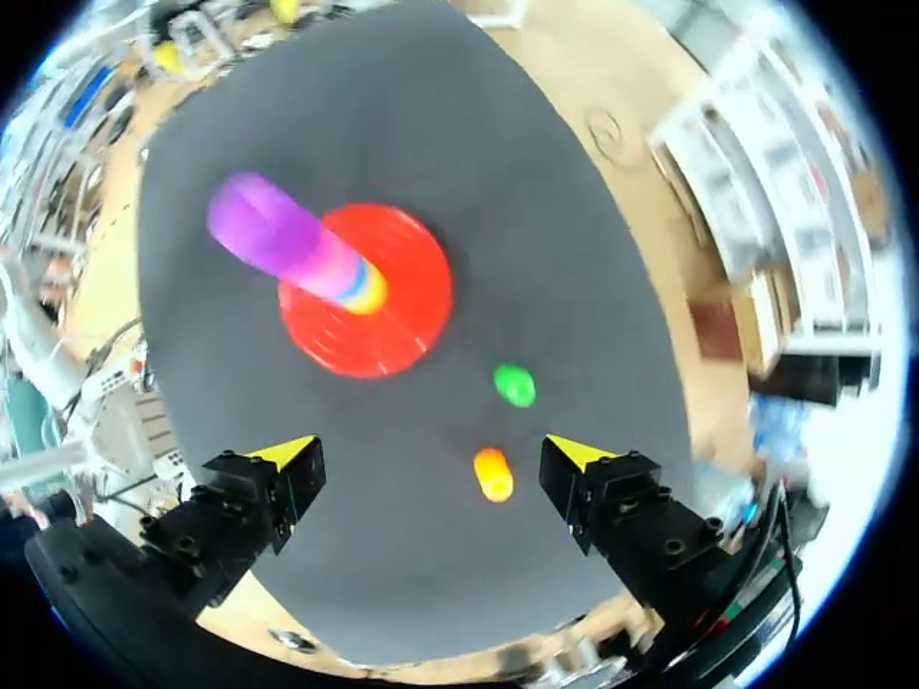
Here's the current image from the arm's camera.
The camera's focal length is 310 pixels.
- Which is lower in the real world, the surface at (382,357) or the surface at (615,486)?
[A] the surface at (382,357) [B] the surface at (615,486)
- [A] the surface at (382,357)
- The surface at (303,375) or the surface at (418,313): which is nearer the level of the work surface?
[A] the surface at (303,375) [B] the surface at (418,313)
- [A] the surface at (303,375)
